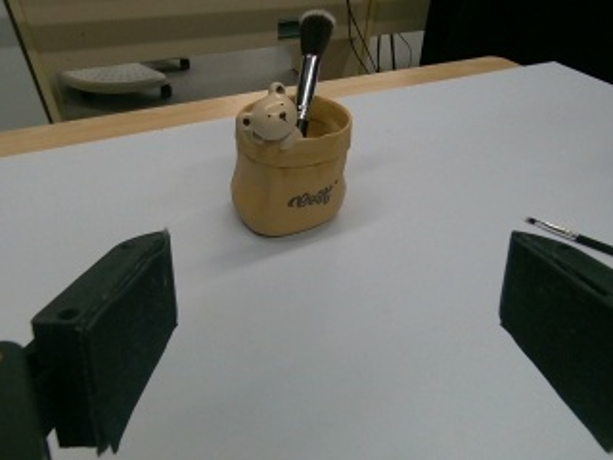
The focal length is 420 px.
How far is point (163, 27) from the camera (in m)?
1.33
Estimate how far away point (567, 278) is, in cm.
7.5
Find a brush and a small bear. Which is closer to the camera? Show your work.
Brush: pixel (317, 20), depth ~ 28.8 cm
Small bear: pixel (271, 119), depth ~ 23.8 cm
Comparison: 23.8 < 28.8
Closer: small bear
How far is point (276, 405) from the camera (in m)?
0.21
